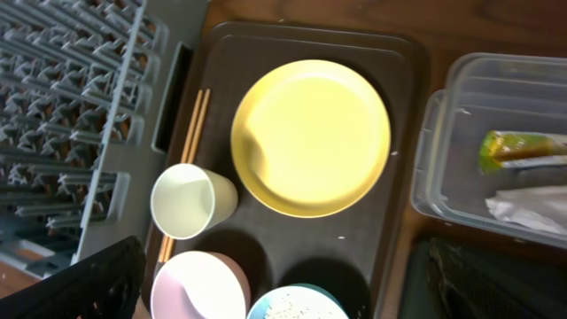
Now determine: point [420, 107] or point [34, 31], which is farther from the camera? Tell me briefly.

Point [34, 31] is the farther one.

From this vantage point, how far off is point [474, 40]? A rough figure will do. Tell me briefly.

It's 32 centimetres away.

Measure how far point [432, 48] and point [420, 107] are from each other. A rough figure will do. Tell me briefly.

Approximately 7 centimetres.

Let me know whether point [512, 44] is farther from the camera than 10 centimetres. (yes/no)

Yes

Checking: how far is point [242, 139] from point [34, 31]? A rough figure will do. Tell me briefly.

42 centimetres

